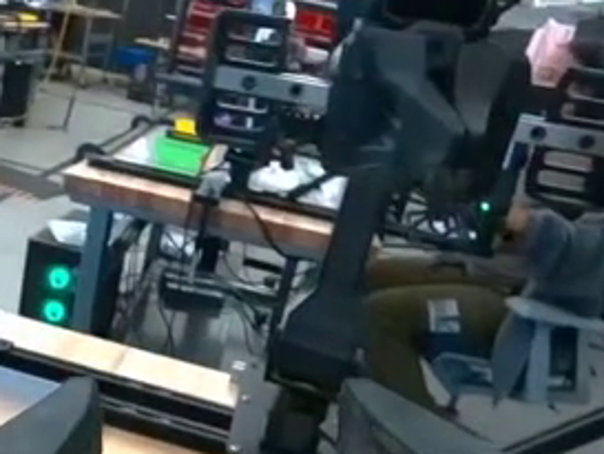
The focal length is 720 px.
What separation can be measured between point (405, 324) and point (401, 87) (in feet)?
5.992

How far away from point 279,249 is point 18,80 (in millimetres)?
4842

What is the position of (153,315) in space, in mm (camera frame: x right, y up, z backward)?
(-567, -337, -2683)

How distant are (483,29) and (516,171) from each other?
0.212ft

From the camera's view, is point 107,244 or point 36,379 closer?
point 36,379

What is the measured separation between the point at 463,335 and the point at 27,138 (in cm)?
454.2

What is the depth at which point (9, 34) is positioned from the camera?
224.87 inches

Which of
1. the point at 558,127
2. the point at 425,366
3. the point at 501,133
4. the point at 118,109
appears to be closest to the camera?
the point at 501,133

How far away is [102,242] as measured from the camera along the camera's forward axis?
1.868 m

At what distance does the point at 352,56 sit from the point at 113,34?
5.893 metres

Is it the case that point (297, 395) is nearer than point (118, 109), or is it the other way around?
point (297, 395)

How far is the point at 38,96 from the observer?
6.091 meters

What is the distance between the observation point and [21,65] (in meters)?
5.755

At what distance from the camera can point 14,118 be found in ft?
19.564

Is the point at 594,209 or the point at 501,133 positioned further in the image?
the point at 594,209

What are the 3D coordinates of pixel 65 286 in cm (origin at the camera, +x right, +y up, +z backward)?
(-75.4, -18.7, -219.9)

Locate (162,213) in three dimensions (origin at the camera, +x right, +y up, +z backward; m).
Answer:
(-0.343, 0.033, -1.741)

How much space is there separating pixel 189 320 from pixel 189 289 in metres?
0.134

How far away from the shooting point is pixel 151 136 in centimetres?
225.1

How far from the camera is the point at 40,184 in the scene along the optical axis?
4.700 metres

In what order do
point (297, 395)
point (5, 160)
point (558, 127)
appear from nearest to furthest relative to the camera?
1. point (558, 127)
2. point (297, 395)
3. point (5, 160)

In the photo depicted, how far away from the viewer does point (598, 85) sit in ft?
1.132

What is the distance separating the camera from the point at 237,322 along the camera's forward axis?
2820 millimetres
